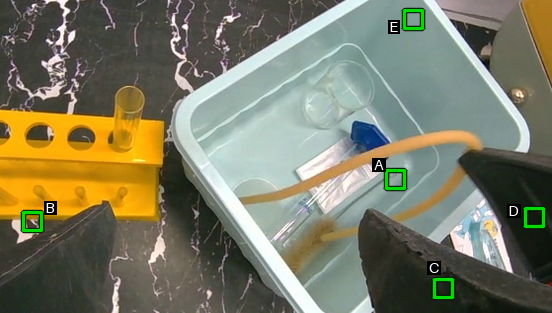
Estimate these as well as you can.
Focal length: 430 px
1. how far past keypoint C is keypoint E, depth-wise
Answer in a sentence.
The depth gap between keypoint C and the farther keypoint E is 13.9 inches.
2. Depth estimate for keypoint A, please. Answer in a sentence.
The depth of keypoint A is 20.8 inches.
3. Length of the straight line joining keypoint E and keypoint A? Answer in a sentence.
Measured in 3D, the distance from keypoint E to keypoint A is 7.3 inches.
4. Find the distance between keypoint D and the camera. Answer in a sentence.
The camera sees keypoint D at a depth of 9.8 inches.
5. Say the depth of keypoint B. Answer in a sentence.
The distance from the camera to keypoint B is 15.2 inches.
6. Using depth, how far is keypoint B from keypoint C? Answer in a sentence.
The estimated distance from keypoint C to keypoint B is 15.7 inches.
